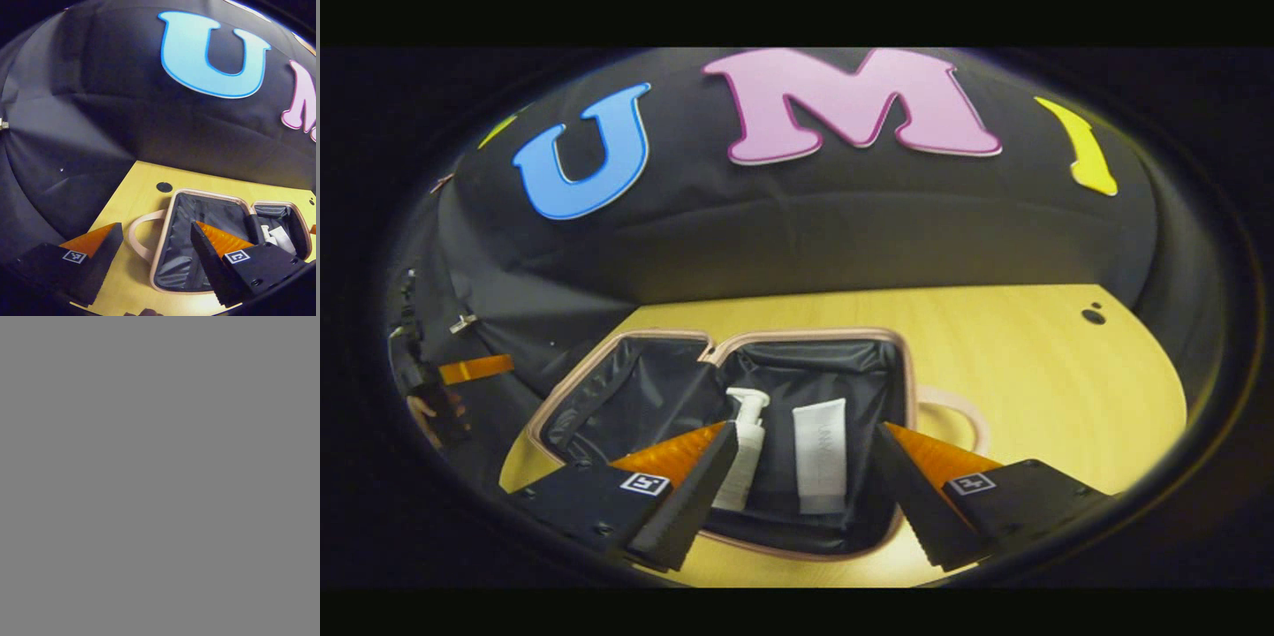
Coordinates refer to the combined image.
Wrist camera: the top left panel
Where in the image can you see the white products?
[278, 237]

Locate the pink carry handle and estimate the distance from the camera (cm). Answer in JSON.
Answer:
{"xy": [140, 224], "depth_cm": 32.1}

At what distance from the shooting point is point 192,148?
436 millimetres

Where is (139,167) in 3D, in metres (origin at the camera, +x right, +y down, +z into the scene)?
(-0.068, 0.042, 0.521)

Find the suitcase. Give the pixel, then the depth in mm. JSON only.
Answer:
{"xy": [210, 196], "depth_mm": 361}

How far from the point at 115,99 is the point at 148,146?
7.72 inches

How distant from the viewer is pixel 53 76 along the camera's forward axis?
30.0cm

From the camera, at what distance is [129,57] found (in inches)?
10.58

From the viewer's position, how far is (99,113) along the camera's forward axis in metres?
0.390

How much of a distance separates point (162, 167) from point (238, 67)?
459mm

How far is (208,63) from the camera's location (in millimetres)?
253

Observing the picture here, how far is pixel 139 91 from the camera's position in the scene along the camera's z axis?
0.334 meters

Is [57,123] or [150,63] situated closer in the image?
[150,63]

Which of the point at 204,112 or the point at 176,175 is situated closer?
the point at 204,112

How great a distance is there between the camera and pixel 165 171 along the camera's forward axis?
0.513 m

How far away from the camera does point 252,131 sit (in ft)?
1.147

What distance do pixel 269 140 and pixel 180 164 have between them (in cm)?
33.0

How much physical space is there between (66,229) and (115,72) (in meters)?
0.565

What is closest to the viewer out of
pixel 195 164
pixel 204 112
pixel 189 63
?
pixel 189 63

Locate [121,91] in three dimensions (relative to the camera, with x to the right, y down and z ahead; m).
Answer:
(-0.099, -0.208, 0.335)
